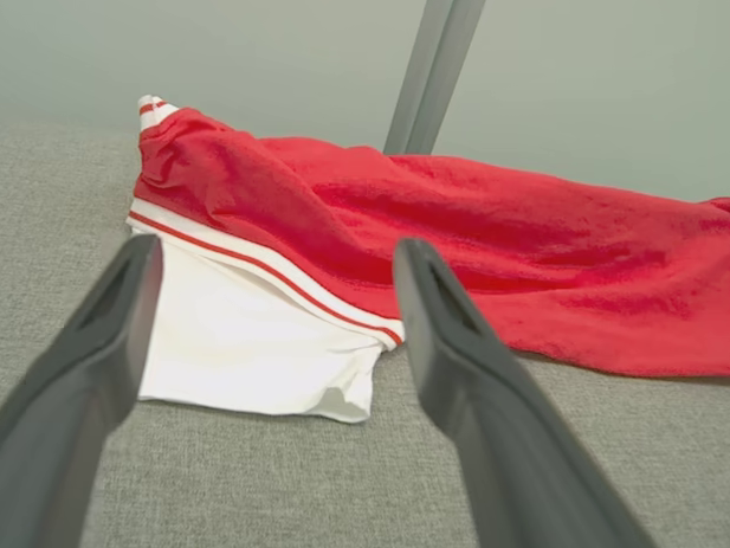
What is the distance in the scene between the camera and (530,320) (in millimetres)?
314

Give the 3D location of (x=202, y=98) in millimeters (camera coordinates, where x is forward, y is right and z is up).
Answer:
(701, -204, 224)

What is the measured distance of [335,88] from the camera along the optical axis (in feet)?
2.419

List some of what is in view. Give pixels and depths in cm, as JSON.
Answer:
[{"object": "garment", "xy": [502, 265], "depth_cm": 34.0}]

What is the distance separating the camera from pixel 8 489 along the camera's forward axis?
58 millimetres

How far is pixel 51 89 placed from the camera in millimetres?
652

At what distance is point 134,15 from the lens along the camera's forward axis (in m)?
0.626

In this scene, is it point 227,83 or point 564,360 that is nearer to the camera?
point 564,360

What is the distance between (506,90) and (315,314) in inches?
24.32

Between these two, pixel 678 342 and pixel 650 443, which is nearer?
pixel 650 443

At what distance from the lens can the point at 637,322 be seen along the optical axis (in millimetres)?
353

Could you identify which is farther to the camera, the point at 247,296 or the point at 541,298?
the point at 541,298

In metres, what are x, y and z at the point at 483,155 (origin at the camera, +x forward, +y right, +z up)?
(0.850, 0.165, 0.169)

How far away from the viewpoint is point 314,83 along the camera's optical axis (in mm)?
727

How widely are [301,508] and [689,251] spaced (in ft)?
0.985

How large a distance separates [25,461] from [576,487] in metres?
0.061

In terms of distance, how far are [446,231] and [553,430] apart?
10.41 inches

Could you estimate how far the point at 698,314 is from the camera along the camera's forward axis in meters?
0.379
